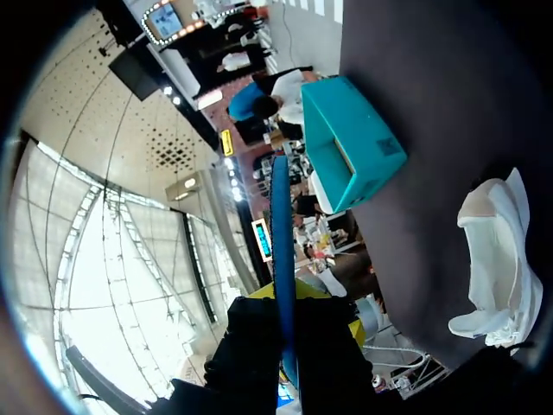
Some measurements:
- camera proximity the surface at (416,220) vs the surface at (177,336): surface at (416,220)
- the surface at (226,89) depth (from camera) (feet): 17
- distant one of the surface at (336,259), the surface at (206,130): surface at (206,130)
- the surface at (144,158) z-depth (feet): 15
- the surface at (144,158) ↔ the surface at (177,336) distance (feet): 19
